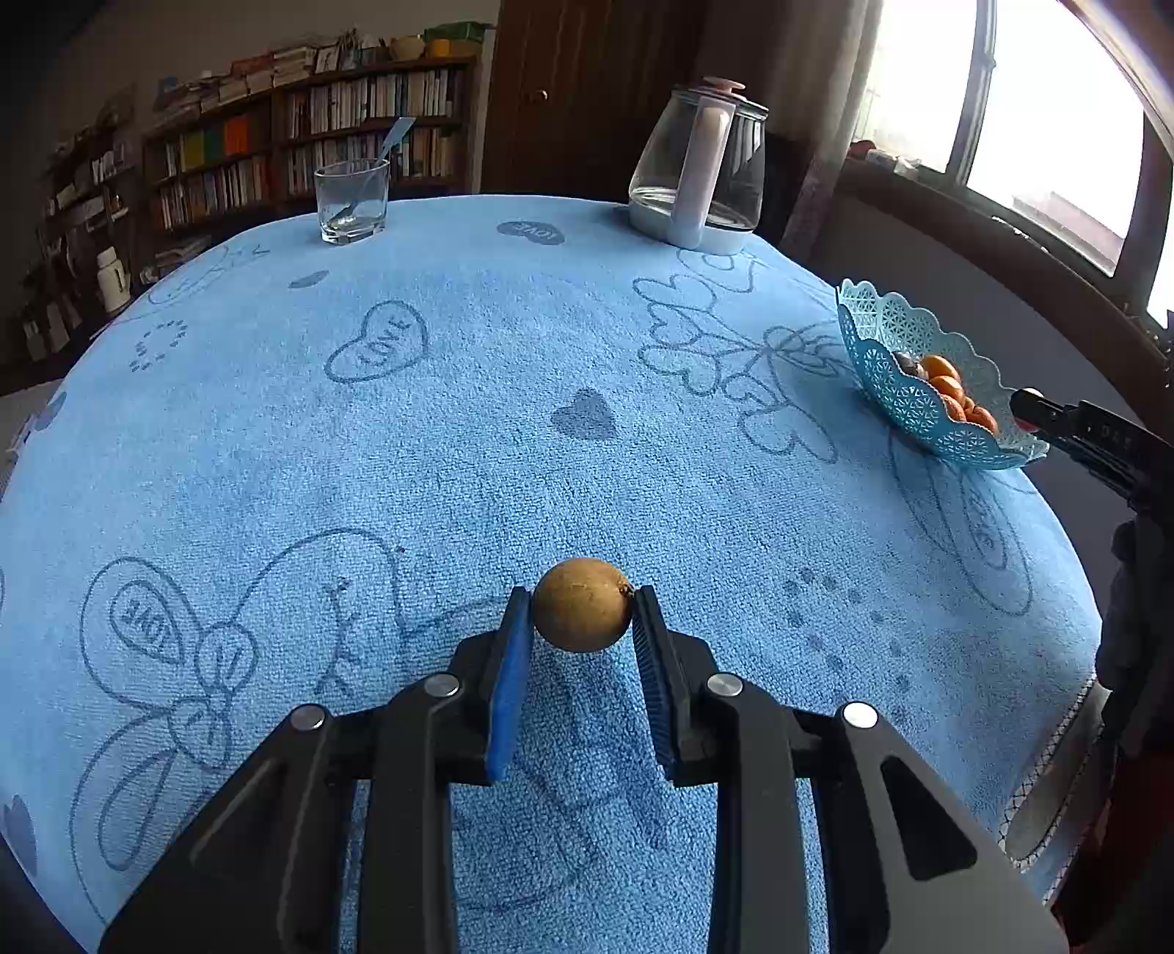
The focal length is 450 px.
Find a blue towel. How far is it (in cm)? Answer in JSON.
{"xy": [439, 439], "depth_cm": 18.7}
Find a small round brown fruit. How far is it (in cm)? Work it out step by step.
Pixel: (582, 602)
Opposite edges: (532, 605), (630, 605)
Size in the image = 630 - 532 = 98 px
Real size ≈ 2.6 cm
Depth = focal length × real size / size in the image = 450 × 2.6 / 98 = 11.9 cm
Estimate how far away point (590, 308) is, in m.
0.285
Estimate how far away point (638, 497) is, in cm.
18.1
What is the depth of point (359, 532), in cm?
15.0
